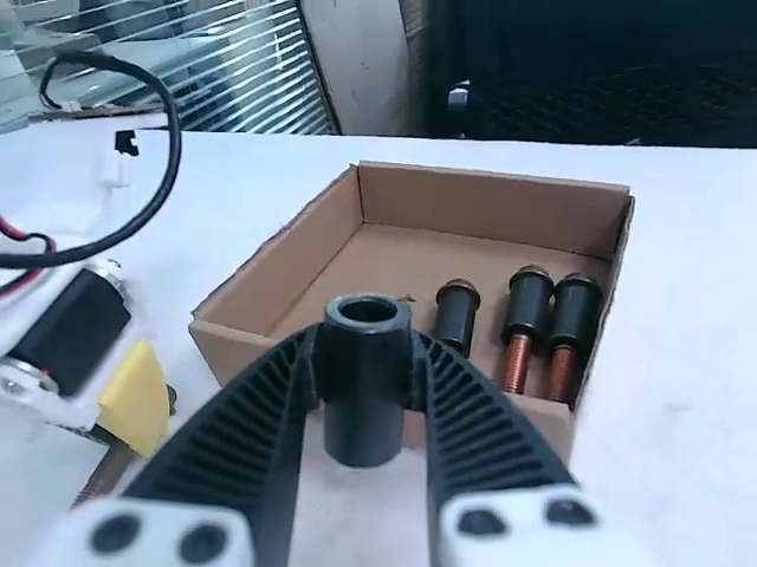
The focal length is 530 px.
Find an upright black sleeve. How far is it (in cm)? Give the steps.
Position in the image: (364, 396)
Edges: (364, 293), (364, 467)
Size in pixels = 467 - 293 = 174 px
True size ~ 4.1 cm
Distance from the camera = focal length * true size / size in pixels = 530 * 4.1 / 174 = 12.5 cm
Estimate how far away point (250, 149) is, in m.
0.560
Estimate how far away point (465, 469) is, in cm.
8.6
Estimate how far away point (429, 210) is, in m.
0.311
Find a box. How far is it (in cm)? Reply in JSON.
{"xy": [297, 297], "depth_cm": 27.4}
